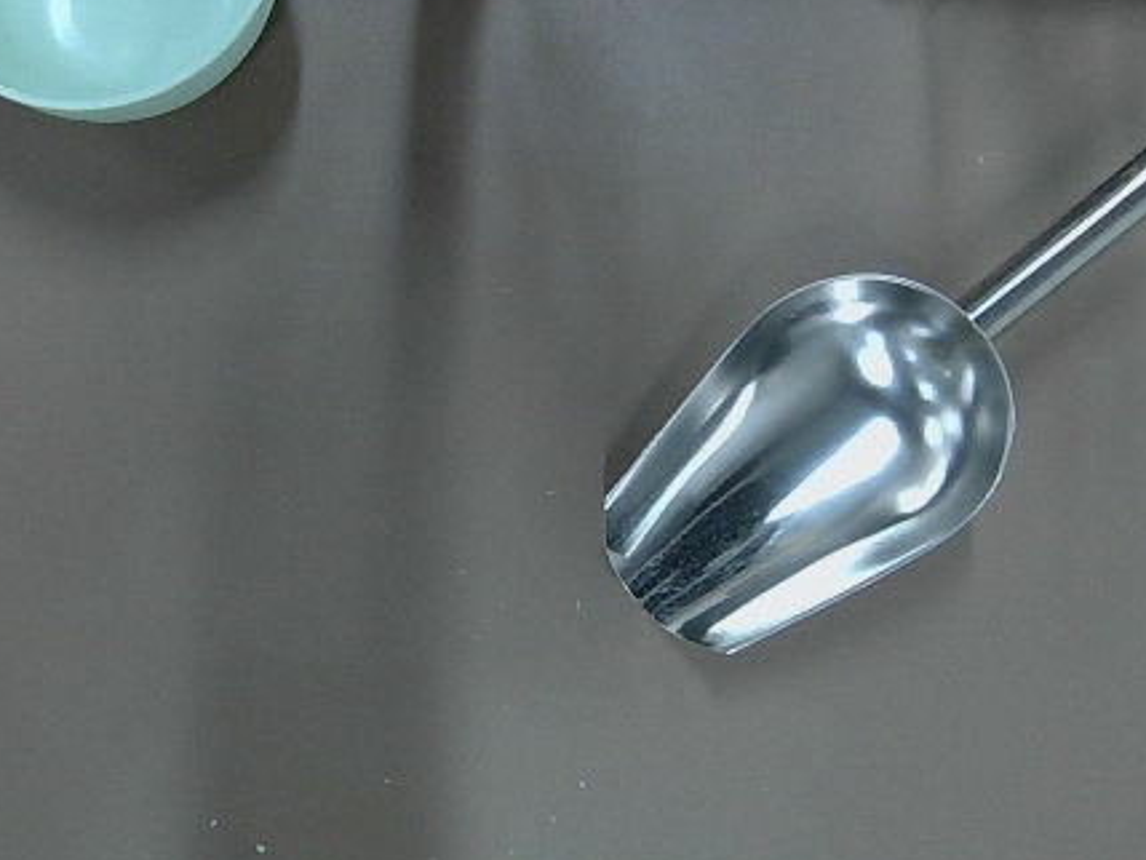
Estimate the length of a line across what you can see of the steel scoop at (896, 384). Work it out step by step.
Actual size ≈ 19.9 cm
Edges: (659, 622), (1073, 208)
Apparent size = √((1073 − 659)² + (622 − 208)²) = 585 px
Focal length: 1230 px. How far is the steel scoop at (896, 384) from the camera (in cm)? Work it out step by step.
Distance from the camera = focal length × actual size ÷ apparent size = 1230 × 19.9 ÷ 585 = 41.8 cm
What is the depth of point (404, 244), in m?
0.468
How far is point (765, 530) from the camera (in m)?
0.426
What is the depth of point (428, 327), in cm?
46.4
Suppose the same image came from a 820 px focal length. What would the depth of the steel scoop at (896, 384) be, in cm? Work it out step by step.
Distance from the camera = focal length × actual size ÷ apparent size = 820 × 19.9 ÷ 585 = 27.9 cm
